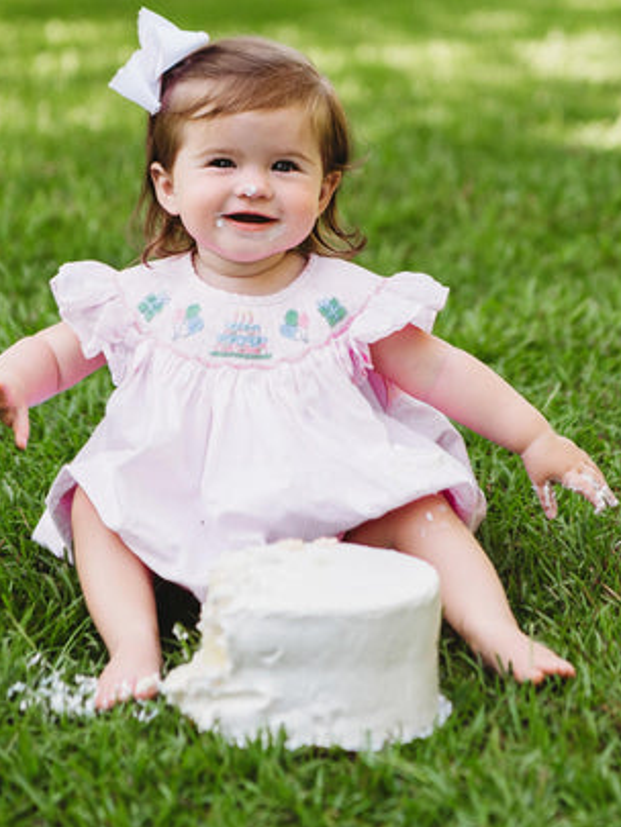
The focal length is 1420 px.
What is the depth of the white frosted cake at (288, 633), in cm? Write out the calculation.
Opposite edges: (160, 687), (440, 687)
True span ~ 31.3 cm
Apparent span = 440 - 160 = 280 px
Distance from the camera = focal length * true span / apparent span = 1420 * 31.3 / 280 = 158.7 cm
